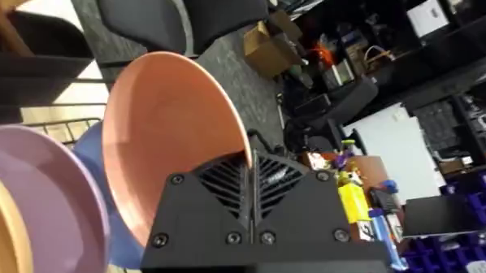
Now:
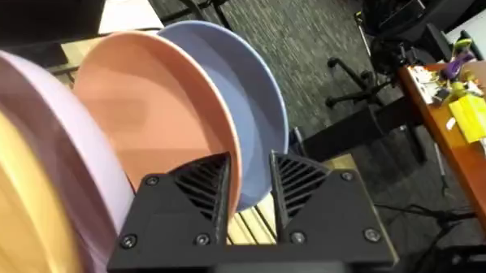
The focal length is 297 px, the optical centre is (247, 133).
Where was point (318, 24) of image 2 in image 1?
[244, 97]
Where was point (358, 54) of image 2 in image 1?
[275, 130]
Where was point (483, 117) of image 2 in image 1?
[360, 203]
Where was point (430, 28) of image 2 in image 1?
[329, 123]
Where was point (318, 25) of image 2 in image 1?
[244, 98]
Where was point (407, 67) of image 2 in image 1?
[307, 153]
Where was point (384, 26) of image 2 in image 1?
[298, 111]
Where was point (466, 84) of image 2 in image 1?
[350, 174]
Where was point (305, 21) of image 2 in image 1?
[233, 92]
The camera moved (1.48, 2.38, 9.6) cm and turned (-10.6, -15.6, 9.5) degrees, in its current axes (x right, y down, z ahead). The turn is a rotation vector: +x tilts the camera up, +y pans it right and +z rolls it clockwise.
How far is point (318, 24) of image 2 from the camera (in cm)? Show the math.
Match in image 1: (244, 97)
Lens distortion: small
Without the rotation = (244, 97) rotated by (10.6, 15.6, -9.5) degrees = (317, 31)
Shift in y = 31 - 24 = 7 px, too small to triangulate
Depth by eye ≈ 247.9 cm
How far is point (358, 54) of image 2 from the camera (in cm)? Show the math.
Match in image 1: (275, 130)
Lens distortion: small
Without the rotation = (275, 130) rotated by (10.6, 15.6, -9.5) degrees = (357, 60)
Shift in y = 60 - 54 = 6 px, too small to triangulate
Depth by eye ≈ 268.2 cm
